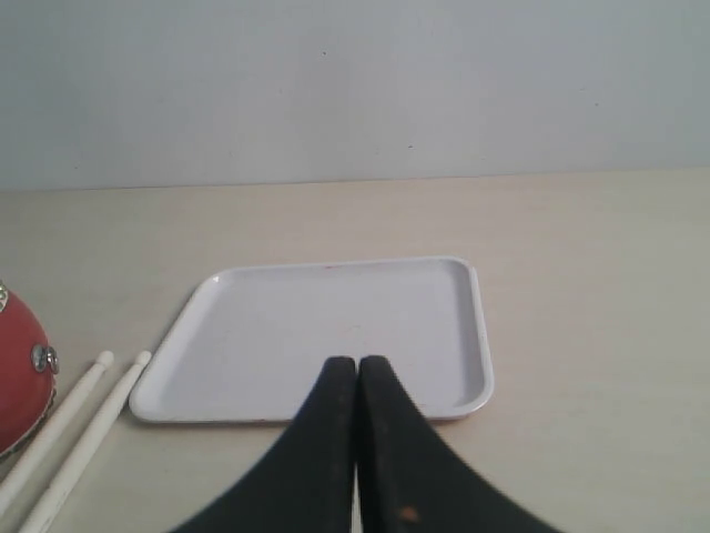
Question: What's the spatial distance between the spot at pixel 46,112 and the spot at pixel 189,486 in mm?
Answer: roughly 639 mm

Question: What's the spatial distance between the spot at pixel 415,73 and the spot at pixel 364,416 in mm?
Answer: roughly 592 mm

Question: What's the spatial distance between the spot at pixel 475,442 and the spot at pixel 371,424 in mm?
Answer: roughly 278 mm

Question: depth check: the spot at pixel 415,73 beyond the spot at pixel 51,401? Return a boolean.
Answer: true

